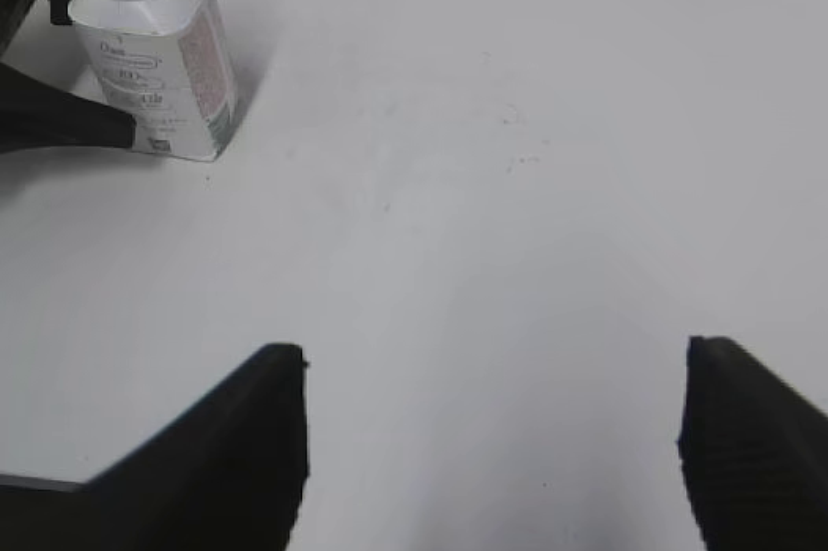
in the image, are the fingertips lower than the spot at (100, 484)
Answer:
no
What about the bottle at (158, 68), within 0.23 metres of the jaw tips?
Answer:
no
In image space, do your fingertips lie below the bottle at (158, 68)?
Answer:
yes
